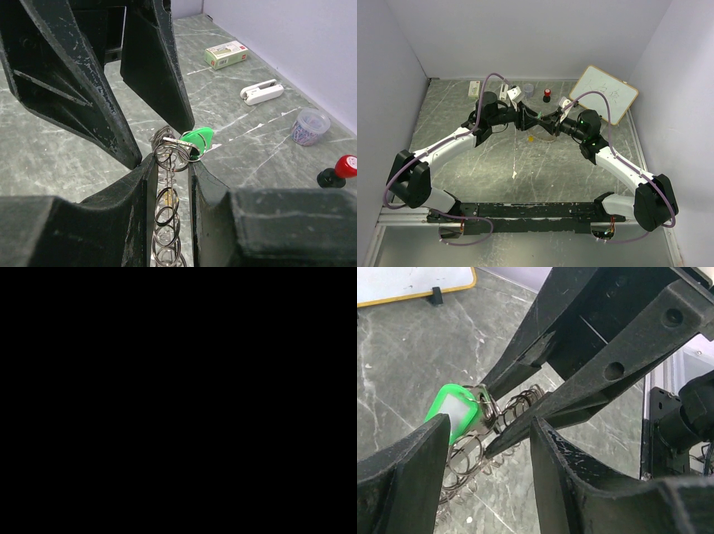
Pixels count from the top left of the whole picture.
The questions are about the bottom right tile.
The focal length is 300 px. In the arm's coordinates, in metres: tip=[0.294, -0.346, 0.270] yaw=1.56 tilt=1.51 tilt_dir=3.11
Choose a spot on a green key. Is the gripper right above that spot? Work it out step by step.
Green key: pixel (452, 411)
Spot straight below the gripper: (499, 433)
Offset right in the image ≈ -0.025 m
Offset up in the image ≈ 0.005 m
Image right, in the arm's axes = (cos(yaw), sin(yaw)) = (cos(1.56), sin(1.56)) = (0.011, 1.000)
Image up, in the arm's axes = (-sin(yaw), cos(yaw)) = (-1.000, 0.011)
Move = offset right * image right + offset up * image up = -0.025 * (0.011, 1.000) + 0.005 * (-1.000, 0.011) = (-0.005, -0.025) m
Target = tip + move = (0.294, -0.346) + (-0.005, -0.025) = (0.289, -0.371) m
Distance to move = sqrt((-0.005)^2 + (-0.025)^2) = 0.025 m
Lined up (within 0.02 m)? 0.025 >= 0.02, so no
